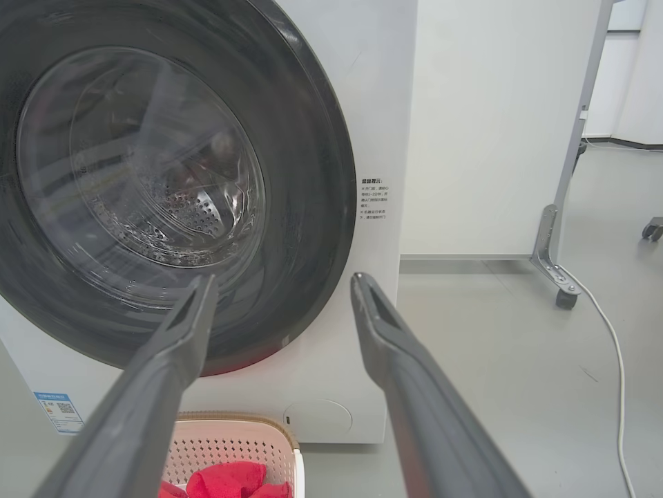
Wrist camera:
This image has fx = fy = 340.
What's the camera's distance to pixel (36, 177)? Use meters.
0.39

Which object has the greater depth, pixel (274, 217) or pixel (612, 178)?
pixel (612, 178)

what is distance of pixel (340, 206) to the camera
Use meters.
0.38

